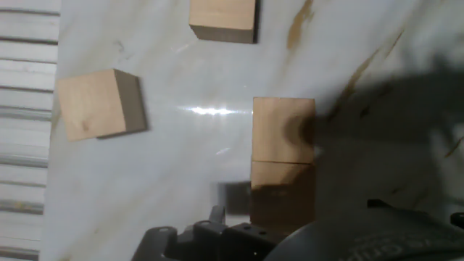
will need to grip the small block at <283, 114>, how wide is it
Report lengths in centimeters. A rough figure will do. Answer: About 5 cm.
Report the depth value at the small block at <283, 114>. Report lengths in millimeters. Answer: About 252 mm.
